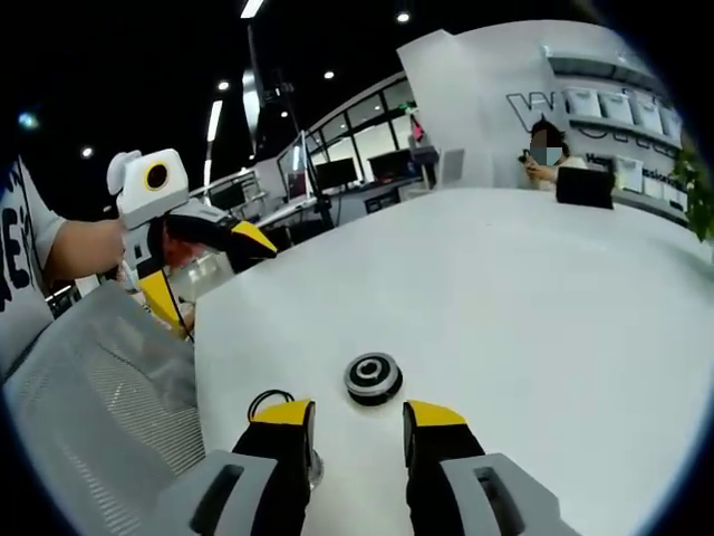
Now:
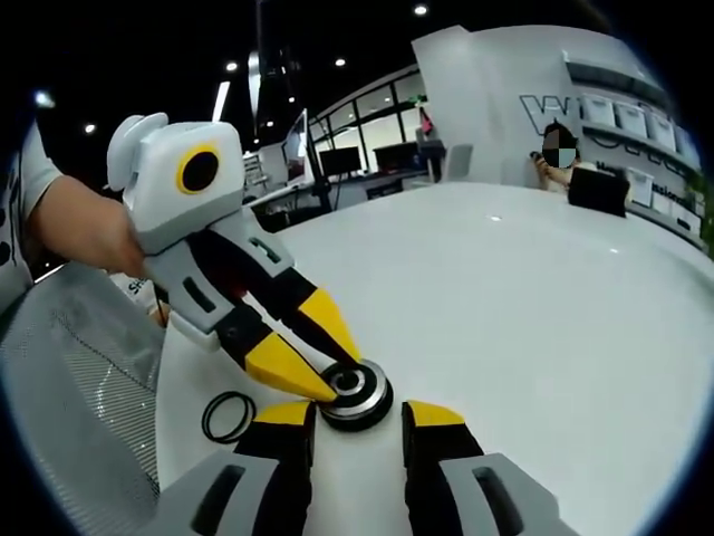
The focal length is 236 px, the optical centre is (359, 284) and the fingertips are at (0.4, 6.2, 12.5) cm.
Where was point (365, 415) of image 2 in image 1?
[381, 393]
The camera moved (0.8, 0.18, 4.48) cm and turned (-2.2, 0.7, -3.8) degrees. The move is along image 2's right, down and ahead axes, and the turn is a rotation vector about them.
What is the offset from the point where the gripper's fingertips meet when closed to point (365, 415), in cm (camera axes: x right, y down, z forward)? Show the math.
In image 1: (381, 393)
Lens distortion: too large to triangulate
Estimated depth ≈ 10.9 cm
Right of the camera ≈ 0.3 cm
Down from the camera ≈ 6.8 cm
Offset = (right, down, depth) − fingertips = (0.3, 6.8, 10.9) − (0.4, 6.2, 12.5) = (-0.1, 0.6, -1.6) cm
Between the fingers? yes
